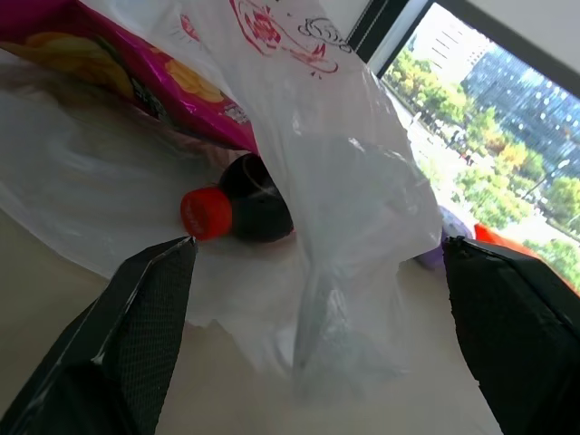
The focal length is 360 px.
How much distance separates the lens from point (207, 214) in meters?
0.180

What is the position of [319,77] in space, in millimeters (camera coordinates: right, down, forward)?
(15, -63, 160)

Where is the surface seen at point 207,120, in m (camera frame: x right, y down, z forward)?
(-0.044, -0.054, 0.200)

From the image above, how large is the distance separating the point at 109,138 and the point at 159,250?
0.151 meters

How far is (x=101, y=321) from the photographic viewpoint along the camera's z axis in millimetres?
61

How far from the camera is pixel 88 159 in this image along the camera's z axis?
0.183 metres

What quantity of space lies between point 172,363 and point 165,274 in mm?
20

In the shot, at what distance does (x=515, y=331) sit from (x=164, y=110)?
7.80 inches

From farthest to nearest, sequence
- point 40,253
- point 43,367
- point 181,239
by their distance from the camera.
point 40,253
point 181,239
point 43,367

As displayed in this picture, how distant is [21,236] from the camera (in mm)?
137

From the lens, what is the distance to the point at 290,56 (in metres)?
0.163

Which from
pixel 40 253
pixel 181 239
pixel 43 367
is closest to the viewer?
pixel 43 367

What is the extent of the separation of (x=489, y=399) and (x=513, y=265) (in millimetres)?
30

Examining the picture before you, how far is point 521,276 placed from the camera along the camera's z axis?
7.0cm

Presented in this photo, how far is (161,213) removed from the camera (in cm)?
18.7

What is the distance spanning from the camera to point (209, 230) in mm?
182

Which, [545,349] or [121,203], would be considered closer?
[545,349]

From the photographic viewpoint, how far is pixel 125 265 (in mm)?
75

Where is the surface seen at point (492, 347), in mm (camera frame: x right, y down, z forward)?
(44, 27, 74)

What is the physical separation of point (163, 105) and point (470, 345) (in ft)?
0.621

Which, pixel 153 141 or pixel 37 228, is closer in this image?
pixel 37 228

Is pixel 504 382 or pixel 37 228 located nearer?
pixel 504 382

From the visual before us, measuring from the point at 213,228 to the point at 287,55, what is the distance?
0.296 feet
